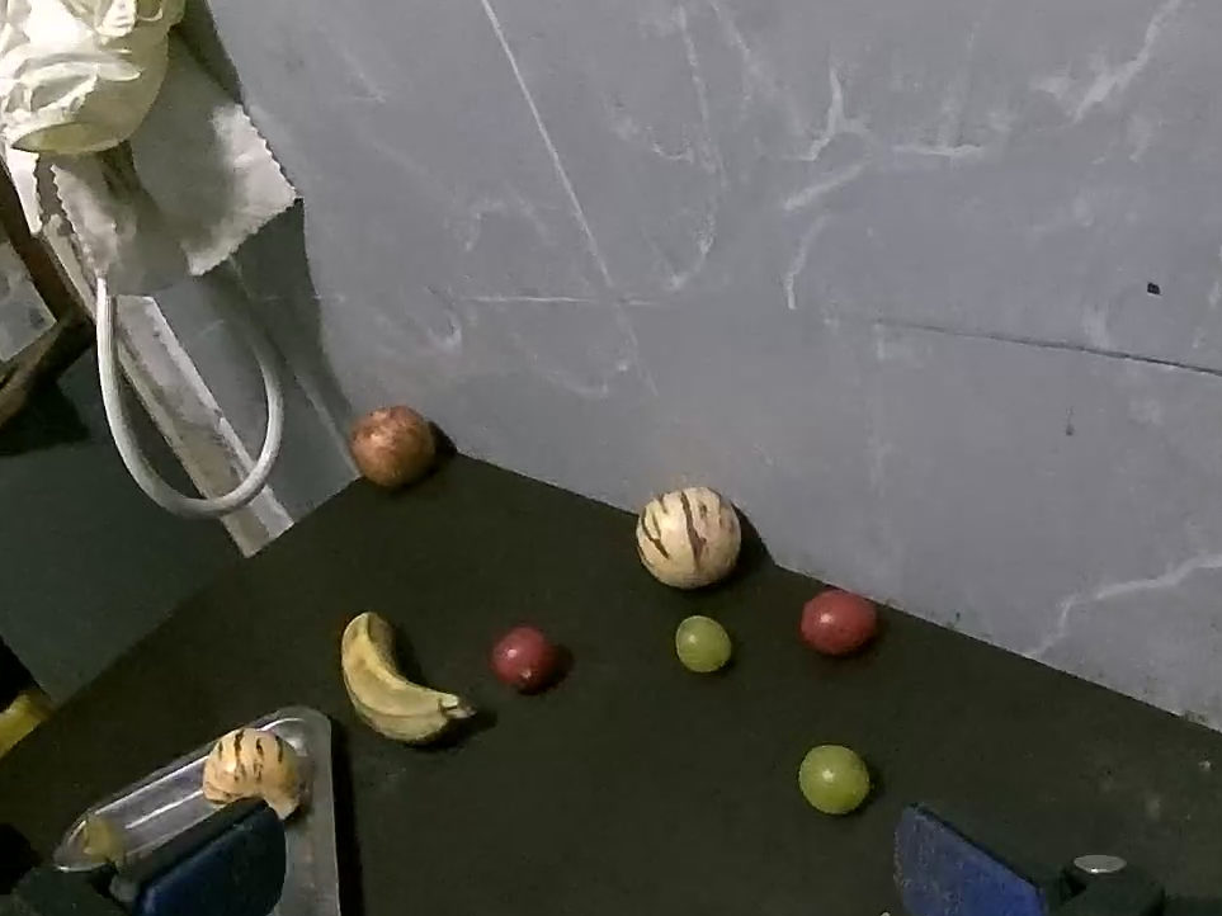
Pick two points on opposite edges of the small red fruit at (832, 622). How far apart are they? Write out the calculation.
Physical size ≈ 3.4 cm
Opposite edges: (800, 622), (877, 622)
Size in the image = 877 − 800 = 77 px
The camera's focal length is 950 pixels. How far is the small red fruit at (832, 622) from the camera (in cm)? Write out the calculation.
Distance from the camera = focal length × physical size / size in the image = 950 × 3.4 / 77 = 41.9 cm
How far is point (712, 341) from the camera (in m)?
0.410
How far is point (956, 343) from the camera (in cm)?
30.2
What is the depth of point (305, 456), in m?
1.005
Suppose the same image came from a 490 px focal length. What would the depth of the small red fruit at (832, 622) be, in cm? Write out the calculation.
Distance from the camera = focal length × physical size / size in the image = 490 × 3.4 / 77 = 21.6 cm
